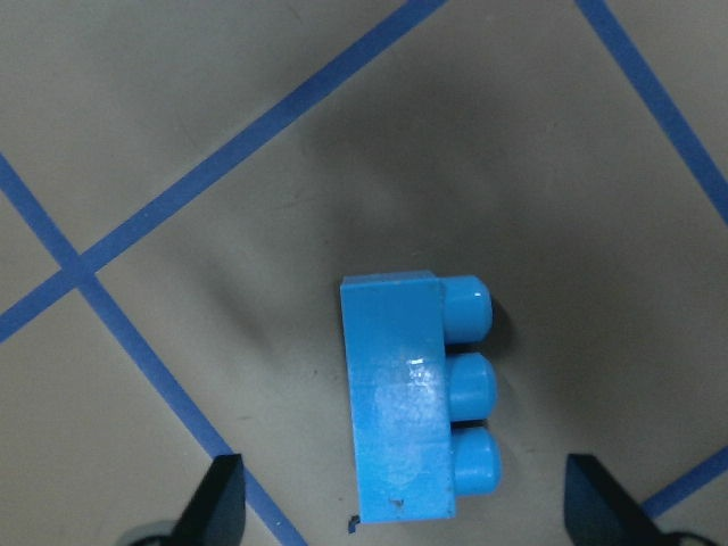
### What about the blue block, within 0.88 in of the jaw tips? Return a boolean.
false

